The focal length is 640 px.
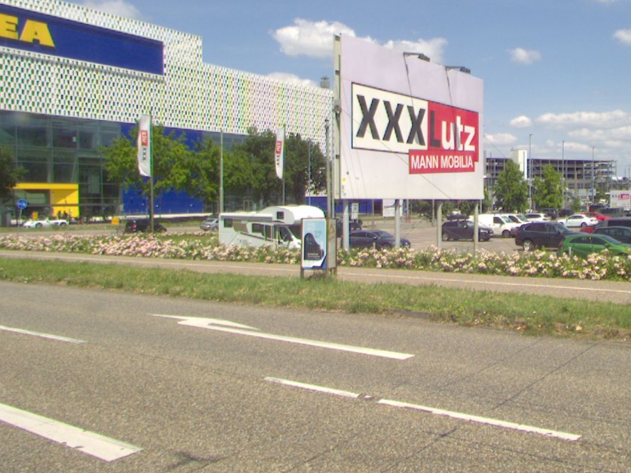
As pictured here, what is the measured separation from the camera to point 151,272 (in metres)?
14.7

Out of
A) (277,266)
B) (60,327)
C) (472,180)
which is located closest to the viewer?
(60,327)

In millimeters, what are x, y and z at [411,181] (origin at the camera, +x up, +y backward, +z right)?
(1628, -19402, 2967)

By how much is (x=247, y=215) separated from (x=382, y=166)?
2005 cm

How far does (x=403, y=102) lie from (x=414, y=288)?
969 cm

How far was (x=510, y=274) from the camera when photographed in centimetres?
1354

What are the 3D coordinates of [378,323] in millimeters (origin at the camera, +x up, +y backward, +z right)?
(-1155, -8888, 893)

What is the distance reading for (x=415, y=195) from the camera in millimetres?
19635

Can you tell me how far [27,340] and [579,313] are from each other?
22.4ft

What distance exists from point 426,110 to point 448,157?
193 cm

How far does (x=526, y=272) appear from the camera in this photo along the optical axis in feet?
44.1

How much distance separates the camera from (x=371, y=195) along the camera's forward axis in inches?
708

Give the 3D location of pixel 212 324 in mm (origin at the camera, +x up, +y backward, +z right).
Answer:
(-1156, -9252, -1378)

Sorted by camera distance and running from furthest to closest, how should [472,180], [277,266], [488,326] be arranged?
1. [472,180]
2. [277,266]
3. [488,326]

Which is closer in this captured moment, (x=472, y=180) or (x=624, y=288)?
(x=624, y=288)

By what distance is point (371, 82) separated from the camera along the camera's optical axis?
58.2 ft

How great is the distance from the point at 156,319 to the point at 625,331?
642 centimetres

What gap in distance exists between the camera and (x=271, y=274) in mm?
14073

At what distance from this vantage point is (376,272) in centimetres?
1462

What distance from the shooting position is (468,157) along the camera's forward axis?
22.0 metres

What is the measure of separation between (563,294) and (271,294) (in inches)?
193

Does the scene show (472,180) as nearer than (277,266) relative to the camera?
No

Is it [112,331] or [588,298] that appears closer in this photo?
[112,331]
